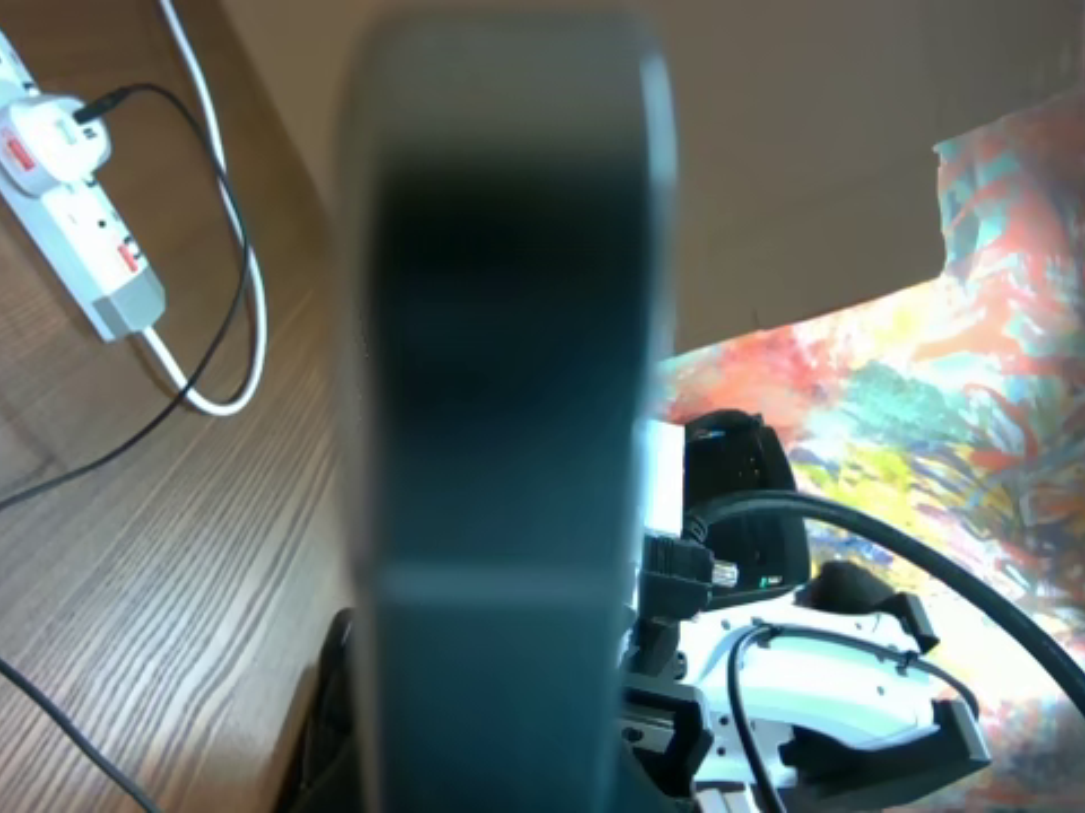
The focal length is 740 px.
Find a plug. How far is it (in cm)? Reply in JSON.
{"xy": [50, 147], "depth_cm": 41.5}
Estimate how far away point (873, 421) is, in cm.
266.6
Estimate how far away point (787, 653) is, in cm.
36.5
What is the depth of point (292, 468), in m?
0.660
